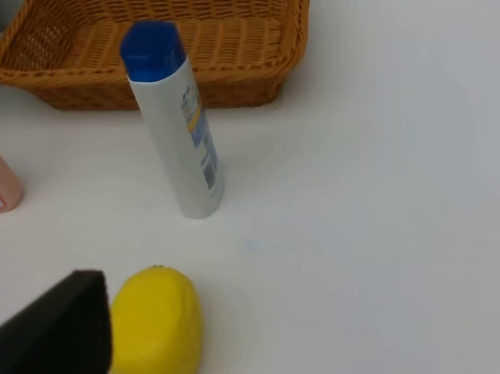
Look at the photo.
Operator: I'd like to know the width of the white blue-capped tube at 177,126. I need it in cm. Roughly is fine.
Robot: 4 cm
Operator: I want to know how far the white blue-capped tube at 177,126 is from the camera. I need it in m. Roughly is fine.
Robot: 0.39 m
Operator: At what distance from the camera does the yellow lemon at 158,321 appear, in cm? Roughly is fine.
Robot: 36 cm
